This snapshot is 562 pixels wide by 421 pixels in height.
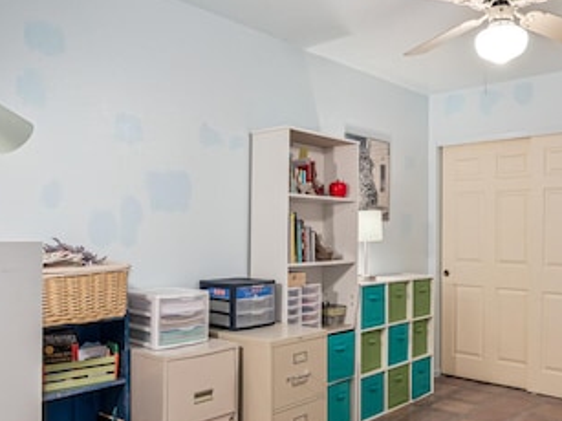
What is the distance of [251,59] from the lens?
353cm

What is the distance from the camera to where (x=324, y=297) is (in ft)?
12.5

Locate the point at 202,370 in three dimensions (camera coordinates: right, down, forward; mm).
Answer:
(-338, 722, 2625)

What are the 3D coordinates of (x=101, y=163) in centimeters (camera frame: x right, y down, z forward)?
(-83, -22, 288)

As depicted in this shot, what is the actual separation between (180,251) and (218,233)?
273 mm

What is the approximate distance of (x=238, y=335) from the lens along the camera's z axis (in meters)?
2.89

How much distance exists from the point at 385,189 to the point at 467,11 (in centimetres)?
170

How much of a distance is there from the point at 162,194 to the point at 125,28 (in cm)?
84

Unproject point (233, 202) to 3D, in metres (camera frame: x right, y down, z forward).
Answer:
(-0.26, -0.05, 3.43)

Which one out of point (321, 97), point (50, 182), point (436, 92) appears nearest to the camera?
point (50, 182)

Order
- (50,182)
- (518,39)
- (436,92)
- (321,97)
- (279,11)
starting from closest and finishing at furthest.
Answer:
1. (518,39)
2. (50,182)
3. (279,11)
4. (321,97)
5. (436,92)

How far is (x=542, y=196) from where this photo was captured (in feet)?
13.4

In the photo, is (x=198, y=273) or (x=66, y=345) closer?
(x=66, y=345)

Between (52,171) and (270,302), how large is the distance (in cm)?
124

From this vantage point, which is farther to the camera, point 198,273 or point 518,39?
point 198,273

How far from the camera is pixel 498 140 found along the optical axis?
4.39m

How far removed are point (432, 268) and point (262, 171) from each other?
6.98 ft

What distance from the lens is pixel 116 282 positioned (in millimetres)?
2501

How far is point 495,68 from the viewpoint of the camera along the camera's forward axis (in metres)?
4.02

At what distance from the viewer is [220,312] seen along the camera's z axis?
10.0 feet

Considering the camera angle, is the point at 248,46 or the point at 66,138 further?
the point at 248,46

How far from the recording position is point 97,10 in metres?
2.89

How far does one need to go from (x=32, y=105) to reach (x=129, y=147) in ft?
1.53
